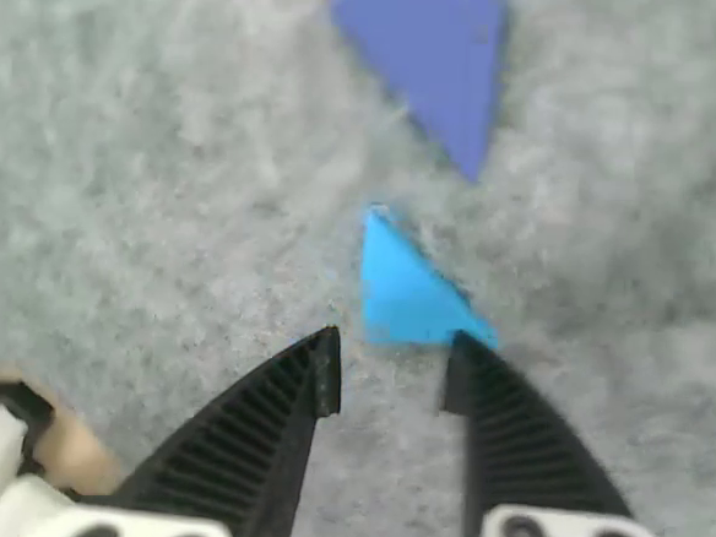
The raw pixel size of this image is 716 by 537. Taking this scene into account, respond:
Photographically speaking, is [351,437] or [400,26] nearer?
[400,26]

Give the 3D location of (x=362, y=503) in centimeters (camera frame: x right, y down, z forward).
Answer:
(0.1, 7.3, 17.7)

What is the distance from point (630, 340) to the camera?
0.485 ft

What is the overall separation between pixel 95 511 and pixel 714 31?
0.458 ft

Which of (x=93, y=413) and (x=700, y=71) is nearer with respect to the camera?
(x=700, y=71)

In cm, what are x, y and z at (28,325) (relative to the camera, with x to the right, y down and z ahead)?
(-8.8, 1.5, 15.1)

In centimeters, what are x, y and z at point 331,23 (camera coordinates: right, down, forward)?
(-0.5, -5.1, 11.4)

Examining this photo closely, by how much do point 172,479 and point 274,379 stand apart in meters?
0.031

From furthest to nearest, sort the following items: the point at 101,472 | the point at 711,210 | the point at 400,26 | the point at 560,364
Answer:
the point at 101,472 > the point at 560,364 > the point at 711,210 > the point at 400,26

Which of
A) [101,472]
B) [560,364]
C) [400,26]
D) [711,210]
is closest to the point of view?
[400,26]

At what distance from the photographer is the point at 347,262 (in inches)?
5.48

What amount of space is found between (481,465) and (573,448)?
16 mm

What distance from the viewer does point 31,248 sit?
5.52 inches

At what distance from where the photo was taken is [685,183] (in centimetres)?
12.8

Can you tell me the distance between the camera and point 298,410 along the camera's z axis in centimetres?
10.4

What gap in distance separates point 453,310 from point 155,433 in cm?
9.5

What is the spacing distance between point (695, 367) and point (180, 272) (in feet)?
0.456

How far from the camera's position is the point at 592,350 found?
0.150 m

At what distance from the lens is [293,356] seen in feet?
0.377

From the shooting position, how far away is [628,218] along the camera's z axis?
132mm

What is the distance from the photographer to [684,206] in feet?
0.428

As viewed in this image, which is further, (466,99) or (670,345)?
(670,345)

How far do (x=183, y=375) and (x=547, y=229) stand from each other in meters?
0.105
